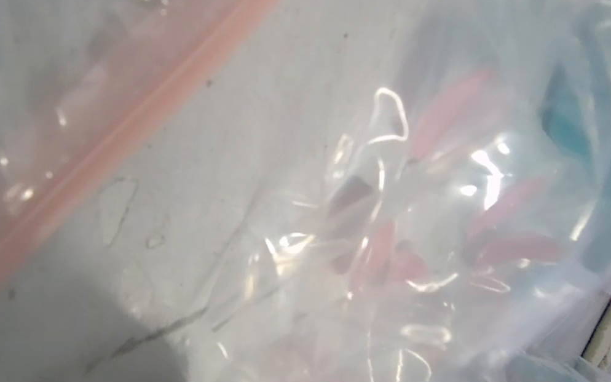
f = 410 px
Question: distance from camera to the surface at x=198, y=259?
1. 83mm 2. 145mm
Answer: 1

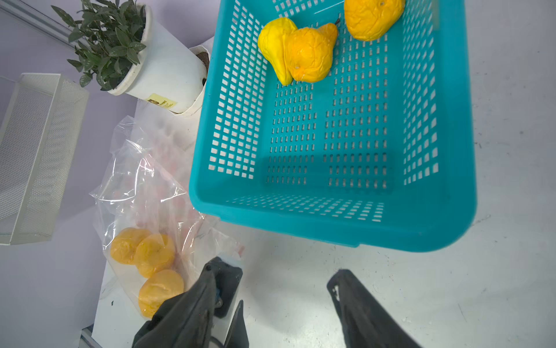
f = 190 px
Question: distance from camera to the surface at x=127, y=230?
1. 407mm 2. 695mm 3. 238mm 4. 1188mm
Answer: 1

